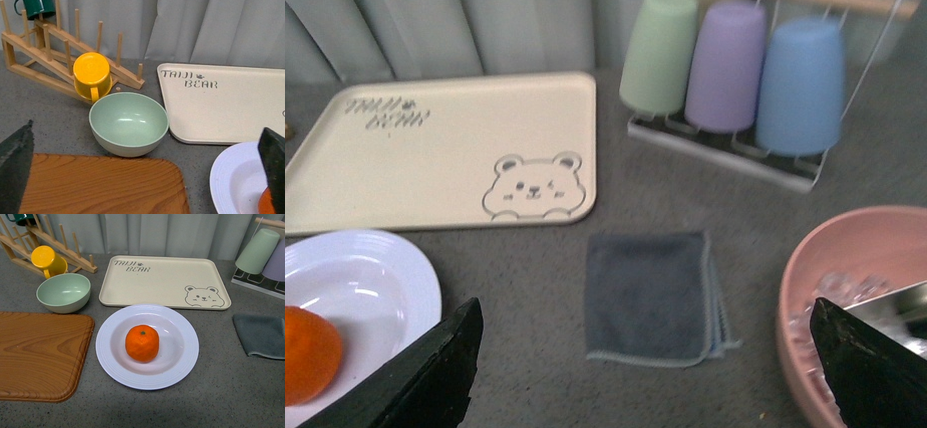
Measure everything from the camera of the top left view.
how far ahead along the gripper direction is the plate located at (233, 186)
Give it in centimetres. The plate located at (233, 186): 20.7 cm.
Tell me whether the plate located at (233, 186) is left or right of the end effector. From what I can see, right.
